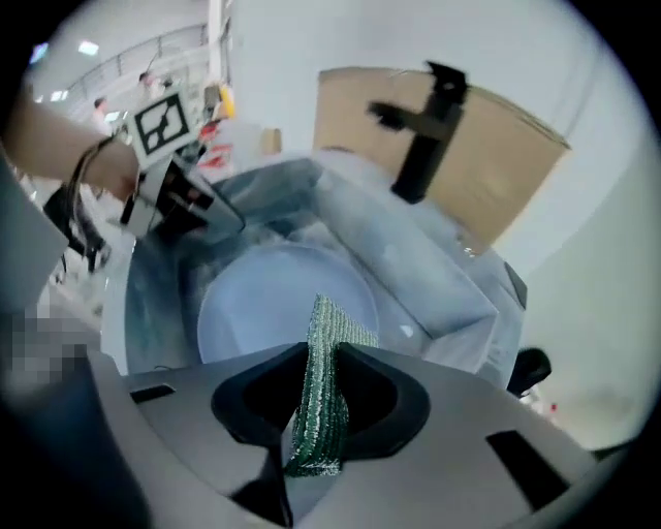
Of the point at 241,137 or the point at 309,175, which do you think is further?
the point at 241,137

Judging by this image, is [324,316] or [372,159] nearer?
[324,316]

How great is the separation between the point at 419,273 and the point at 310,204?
0.976 feet

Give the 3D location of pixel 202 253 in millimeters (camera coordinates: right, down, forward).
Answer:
(-264, -25, 275)

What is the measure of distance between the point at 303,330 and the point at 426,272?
0.193 m

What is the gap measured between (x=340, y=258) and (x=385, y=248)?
9.5cm

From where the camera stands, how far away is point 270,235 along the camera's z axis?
0.324 meters

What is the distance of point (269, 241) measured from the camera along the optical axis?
314 millimetres

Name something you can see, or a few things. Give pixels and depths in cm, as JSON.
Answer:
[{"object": "plate", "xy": [262, 301], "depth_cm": 23.6}, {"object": "scrubber", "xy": [333, 328], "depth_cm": 11.5}]

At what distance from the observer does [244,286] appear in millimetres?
236

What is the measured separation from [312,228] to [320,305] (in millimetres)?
256

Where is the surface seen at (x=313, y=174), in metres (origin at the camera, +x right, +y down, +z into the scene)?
(-0.034, -0.196, 0.305)

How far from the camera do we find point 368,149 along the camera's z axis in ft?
1.026

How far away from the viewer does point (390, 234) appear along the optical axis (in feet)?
0.707

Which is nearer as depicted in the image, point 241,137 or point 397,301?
point 397,301

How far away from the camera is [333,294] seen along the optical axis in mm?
252

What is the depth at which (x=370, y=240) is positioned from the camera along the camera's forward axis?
25.9 centimetres

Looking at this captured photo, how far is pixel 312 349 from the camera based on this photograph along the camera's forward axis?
10.2 centimetres
